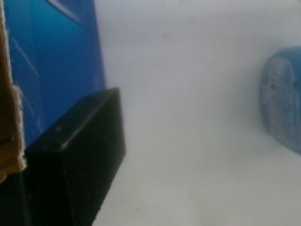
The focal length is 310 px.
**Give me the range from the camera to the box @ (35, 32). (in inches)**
Close to 7.1 inches.

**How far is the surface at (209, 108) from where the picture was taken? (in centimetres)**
About 30.7 centimetres from the camera.

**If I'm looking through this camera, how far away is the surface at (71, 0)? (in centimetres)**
I'd say 24.3 centimetres.

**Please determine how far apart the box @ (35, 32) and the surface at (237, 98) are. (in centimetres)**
It's about 19.4 centimetres.

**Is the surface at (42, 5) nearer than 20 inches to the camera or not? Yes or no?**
yes

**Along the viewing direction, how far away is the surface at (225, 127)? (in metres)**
Maybe 0.308 metres.

